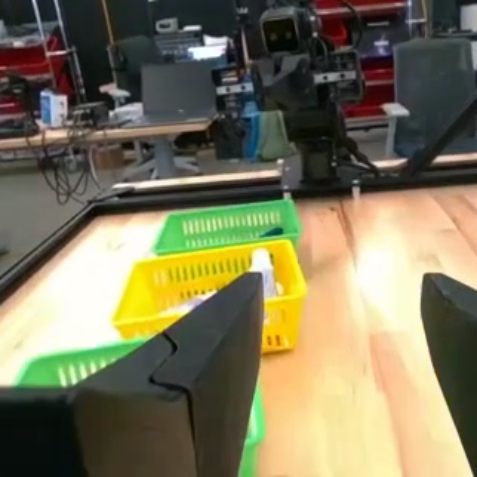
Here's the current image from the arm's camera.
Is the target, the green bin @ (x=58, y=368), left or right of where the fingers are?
left
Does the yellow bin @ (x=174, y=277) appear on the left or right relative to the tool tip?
left
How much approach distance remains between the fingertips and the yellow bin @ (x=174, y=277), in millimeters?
316
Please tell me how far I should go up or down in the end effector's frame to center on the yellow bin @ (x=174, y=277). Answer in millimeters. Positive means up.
-159
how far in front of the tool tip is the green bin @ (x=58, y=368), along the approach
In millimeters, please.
171
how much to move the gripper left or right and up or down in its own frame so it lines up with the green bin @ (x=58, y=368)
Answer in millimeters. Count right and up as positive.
-176, -153
